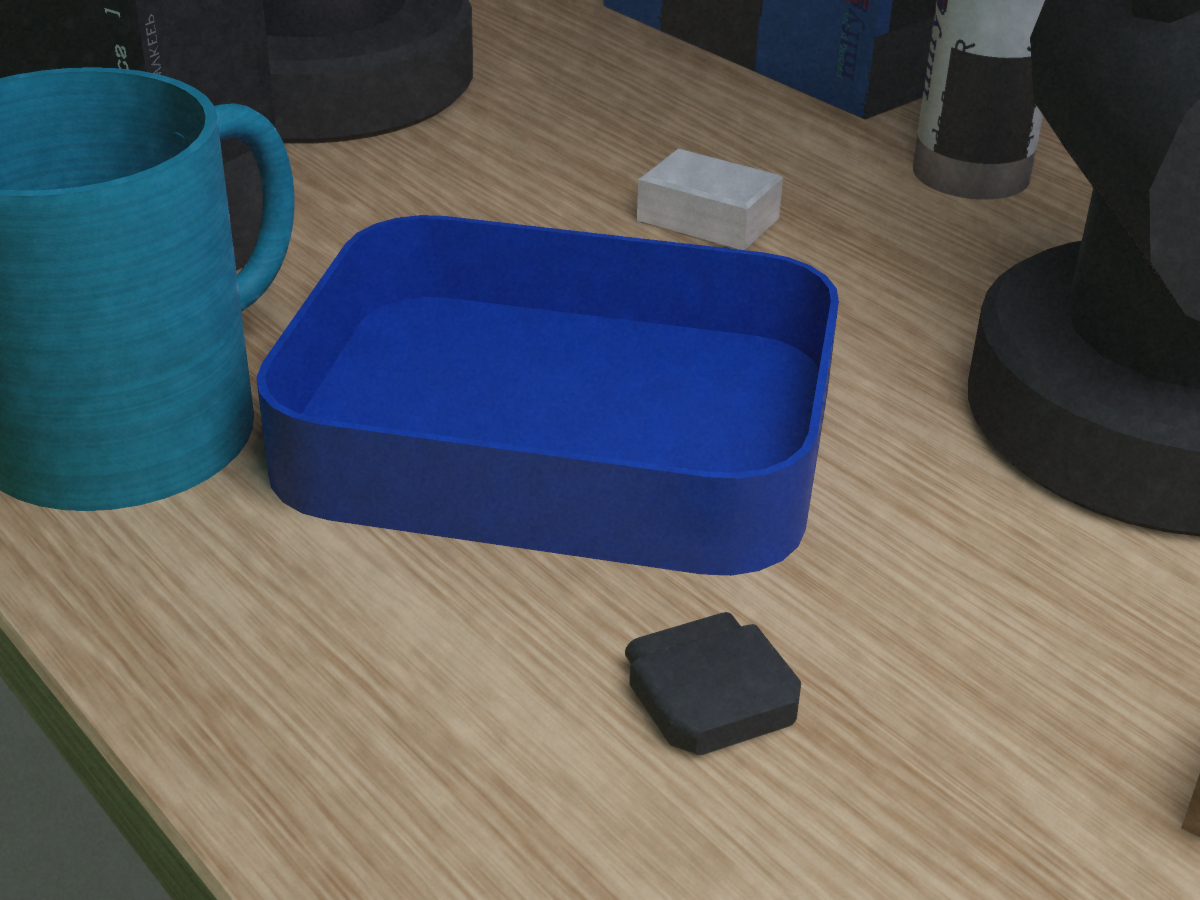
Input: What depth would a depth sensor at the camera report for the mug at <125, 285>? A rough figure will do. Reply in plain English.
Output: Relative to the camera, the mug at <125, 285> sits at a depth of 16in.
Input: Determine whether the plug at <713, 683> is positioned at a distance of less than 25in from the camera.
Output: yes
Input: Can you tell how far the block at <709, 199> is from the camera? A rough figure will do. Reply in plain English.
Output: The block at <709, 199> has a depth from the camera of 23in.
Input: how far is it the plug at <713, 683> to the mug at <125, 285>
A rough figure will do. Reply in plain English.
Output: The distance of the plug at <713, 683> from the mug at <125, 285> is about 7in.
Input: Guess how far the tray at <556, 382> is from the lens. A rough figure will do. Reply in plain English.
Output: The tray at <556, 382> is at a depth of 20in.
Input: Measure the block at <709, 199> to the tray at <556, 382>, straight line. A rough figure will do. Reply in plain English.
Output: The distance separating the block at <709, 199> and the tray at <556, 382> is roughly 4in.
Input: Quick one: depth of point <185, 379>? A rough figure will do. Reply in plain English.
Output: Measured from the camera, point <185, 379> is 17in away.
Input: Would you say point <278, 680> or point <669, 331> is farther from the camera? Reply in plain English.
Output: Between point <278, 680> and point <669, 331>, the one lying at greater depth is point <669, 331>.
